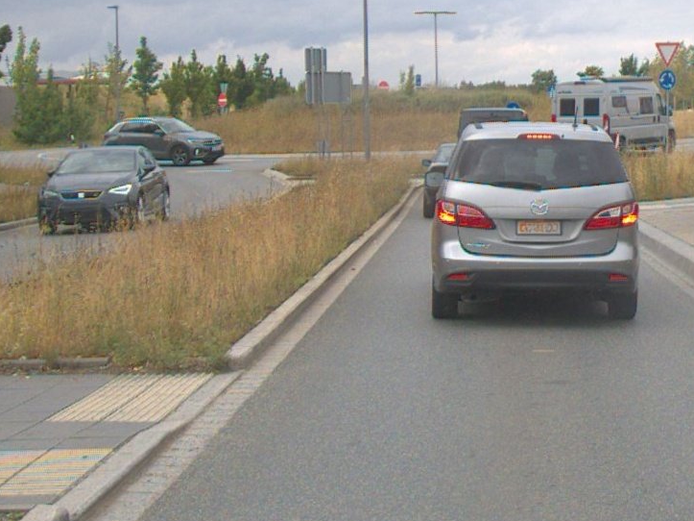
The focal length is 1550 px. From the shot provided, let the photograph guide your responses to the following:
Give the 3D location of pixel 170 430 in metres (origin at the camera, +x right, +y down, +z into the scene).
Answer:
(-0.87, 0.81, 8.15)

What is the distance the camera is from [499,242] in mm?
12179

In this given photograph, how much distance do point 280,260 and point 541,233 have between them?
4.82 meters

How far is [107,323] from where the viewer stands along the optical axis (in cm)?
1072

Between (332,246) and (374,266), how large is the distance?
988 mm

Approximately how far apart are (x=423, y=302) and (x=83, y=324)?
4343 millimetres

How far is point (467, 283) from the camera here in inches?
483

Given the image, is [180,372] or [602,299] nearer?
[180,372]

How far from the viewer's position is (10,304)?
11.5 m

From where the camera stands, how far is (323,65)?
1803 inches

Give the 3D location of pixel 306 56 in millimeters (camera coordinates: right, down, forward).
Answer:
(-1185, -5653, 45477)

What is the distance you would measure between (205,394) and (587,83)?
131 feet

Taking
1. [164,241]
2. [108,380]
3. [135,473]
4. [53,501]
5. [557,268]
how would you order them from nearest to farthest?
[53,501]
[135,473]
[108,380]
[557,268]
[164,241]

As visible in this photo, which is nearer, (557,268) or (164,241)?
(557,268)

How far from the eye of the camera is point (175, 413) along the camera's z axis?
28.8 feet

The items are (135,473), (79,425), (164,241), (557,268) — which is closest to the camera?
(135,473)

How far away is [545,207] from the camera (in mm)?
12059

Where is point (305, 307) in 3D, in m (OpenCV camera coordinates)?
(-0.34, 0.38, 13.59)

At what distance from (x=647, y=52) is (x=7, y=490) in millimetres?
40051

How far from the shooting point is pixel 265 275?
14881mm

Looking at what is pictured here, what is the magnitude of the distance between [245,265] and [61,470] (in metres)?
7.30

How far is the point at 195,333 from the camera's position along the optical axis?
10718mm
